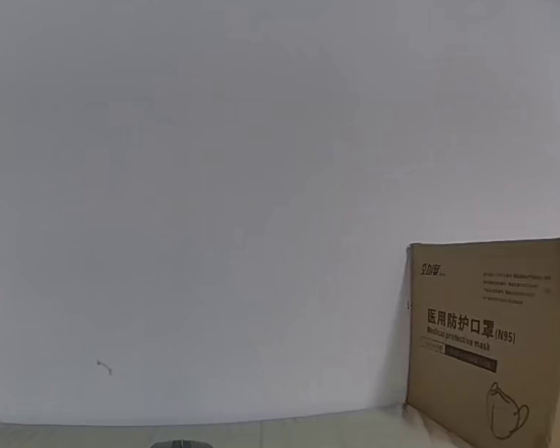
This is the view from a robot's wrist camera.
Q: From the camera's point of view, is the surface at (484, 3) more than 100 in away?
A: no
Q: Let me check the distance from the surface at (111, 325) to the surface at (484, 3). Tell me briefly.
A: The distance of the surface at (111, 325) from the surface at (484, 3) is about 1862 mm.
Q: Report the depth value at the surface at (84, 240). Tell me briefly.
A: From the lens, the surface at (84, 240) is about 1019 mm away.
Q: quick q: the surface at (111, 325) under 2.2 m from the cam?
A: yes
